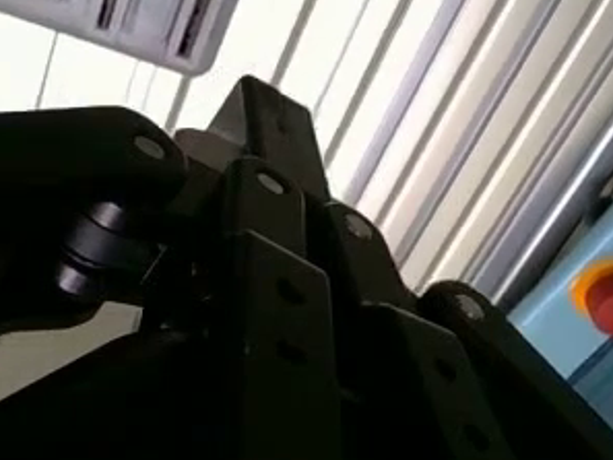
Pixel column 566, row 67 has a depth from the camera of 38.4 cm.
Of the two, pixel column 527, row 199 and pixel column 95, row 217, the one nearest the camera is pixel column 95, row 217.
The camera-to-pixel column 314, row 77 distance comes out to 37.8 cm.
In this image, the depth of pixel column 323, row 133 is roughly 39.5 cm.
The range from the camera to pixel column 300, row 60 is 37.2 cm.
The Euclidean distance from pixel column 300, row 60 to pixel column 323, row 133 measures 4.0 cm.
